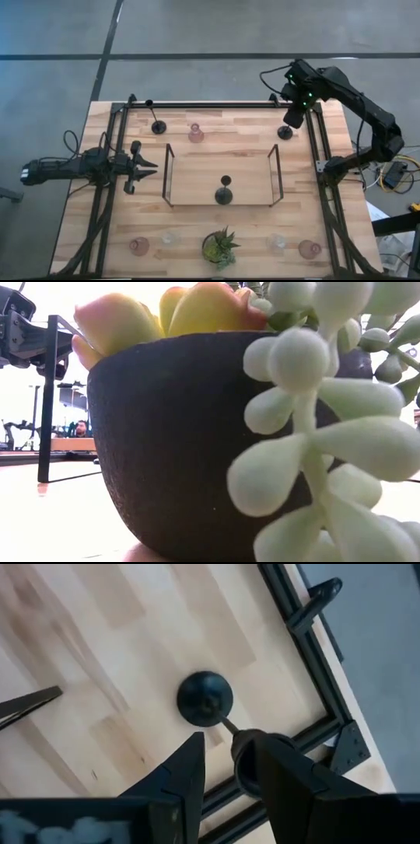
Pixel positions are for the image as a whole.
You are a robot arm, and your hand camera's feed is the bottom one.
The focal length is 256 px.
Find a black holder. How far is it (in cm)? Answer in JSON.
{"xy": [205, 698], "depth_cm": 30.6}
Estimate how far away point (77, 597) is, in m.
0.275
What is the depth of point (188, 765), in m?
0.075
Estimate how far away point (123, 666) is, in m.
0.297
